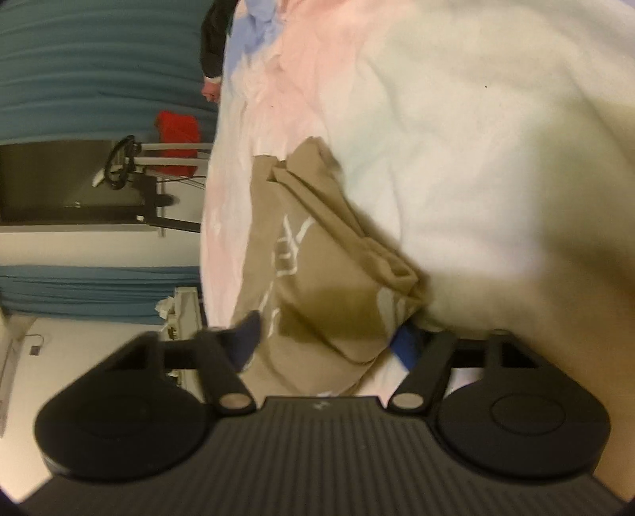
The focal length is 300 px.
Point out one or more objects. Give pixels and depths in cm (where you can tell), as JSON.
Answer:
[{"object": "tan garment", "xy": [318, 278]}, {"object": "pale bedspread", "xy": [457, 139], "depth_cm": 12.5}]

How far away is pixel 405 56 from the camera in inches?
5.85

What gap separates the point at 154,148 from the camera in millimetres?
1112

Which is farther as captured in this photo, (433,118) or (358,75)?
(358,75)

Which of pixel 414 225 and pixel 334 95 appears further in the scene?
pixel 334 95

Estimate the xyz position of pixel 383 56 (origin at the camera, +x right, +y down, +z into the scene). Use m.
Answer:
(0.040, -0.131, 0.164)

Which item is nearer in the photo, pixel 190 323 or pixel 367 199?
pixel 367 199

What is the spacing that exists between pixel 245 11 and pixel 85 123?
4.411 ft

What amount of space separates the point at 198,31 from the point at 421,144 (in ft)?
5.375

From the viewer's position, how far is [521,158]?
9.7cm

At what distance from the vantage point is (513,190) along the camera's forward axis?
0.330ft

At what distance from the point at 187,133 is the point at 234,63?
0.822 metres

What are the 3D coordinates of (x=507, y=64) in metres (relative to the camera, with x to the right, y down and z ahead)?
(0.084, -0.085, 0.096)

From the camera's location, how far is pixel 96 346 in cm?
167.3

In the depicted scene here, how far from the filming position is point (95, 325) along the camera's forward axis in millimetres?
1844

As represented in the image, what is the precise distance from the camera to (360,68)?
0.185m

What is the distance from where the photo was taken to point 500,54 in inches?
3.82

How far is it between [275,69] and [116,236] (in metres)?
2.030
